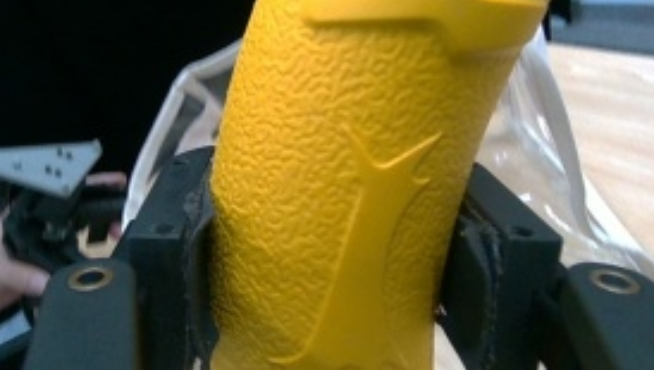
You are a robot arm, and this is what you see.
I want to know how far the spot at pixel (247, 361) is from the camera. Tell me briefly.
Close to 3.3 in.
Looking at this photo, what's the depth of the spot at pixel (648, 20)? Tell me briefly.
It's about 65.6 in away.
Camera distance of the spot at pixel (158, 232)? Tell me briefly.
It's roughly 2.9 in from the lens.
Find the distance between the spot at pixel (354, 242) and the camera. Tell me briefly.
Approximately 2.9 in.
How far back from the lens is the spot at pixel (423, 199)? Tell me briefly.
Its depth is about 3.0 in.
